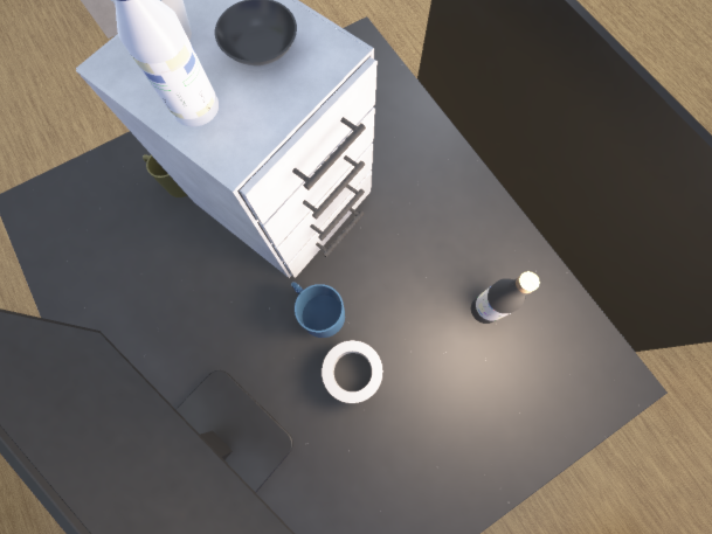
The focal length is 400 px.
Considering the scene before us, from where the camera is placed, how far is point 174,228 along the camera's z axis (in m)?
0.896

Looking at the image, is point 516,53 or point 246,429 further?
point 516,53

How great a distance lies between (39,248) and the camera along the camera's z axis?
34.90 inches

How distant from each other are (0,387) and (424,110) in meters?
0.924

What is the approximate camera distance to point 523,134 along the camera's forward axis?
1.109 metres

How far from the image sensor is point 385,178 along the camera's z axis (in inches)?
36.46

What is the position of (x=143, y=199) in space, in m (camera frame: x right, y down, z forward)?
(-0.482, -0.152, 0.918)

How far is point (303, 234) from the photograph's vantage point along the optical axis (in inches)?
28.77

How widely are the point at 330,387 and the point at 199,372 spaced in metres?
0.272

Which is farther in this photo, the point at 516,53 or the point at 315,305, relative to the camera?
the point at 516,53

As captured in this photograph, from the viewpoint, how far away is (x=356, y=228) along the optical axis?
0.890 meters

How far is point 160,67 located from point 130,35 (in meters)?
0.036

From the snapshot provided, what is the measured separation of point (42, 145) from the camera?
200.9 cm

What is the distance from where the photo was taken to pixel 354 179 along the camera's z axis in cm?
77.3

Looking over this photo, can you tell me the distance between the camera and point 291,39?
527 millimetres

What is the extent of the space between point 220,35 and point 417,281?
0.558m

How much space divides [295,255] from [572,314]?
1.915 ft

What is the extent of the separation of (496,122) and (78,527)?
1.246 m

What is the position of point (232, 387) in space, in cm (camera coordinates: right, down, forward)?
(-24.2, 23.6, 78.5)

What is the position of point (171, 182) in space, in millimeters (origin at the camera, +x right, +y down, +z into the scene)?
(-390, -177, 856)
